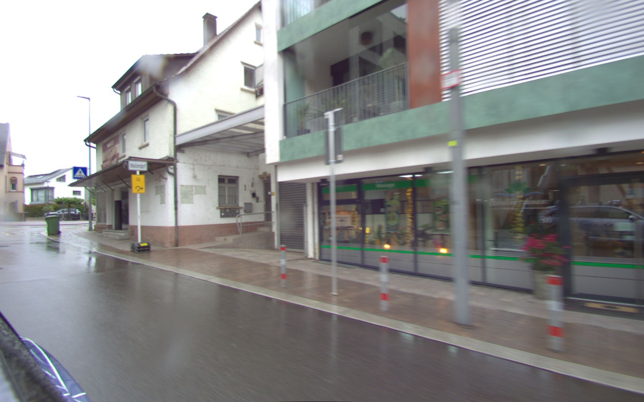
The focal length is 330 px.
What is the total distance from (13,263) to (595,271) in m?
13.7

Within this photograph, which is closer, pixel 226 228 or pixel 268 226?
pixel 226 228

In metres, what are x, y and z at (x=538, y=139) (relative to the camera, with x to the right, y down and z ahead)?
(3.43, -0.91, 5.18)

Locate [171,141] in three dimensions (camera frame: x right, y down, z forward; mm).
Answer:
(-5446, -2140, 12565)

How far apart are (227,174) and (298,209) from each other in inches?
136

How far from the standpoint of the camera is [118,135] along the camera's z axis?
1728cm

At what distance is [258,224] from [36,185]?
68.1 meters

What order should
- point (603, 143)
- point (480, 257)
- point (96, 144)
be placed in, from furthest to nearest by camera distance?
point (96, 144) > point (480, 257) > point (603, 143)

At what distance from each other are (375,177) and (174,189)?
787 cm

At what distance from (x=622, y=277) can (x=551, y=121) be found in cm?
281

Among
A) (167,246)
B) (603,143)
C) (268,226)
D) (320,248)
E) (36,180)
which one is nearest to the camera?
(603,143)

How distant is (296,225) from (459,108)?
9.59 metres

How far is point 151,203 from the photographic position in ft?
44.7

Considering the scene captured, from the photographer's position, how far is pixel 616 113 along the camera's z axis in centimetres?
461

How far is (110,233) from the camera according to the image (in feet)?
56.1

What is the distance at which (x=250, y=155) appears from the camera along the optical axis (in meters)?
14.8

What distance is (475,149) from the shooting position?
19.1ft

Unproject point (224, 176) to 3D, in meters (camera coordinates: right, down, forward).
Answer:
(-3.85, -0.97, 13.98)

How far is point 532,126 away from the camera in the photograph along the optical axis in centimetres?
523

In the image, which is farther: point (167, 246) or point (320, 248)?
point (167, 246)

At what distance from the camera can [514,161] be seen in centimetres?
647

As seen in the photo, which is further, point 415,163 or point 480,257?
point 480,257

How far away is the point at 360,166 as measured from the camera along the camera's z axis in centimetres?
737
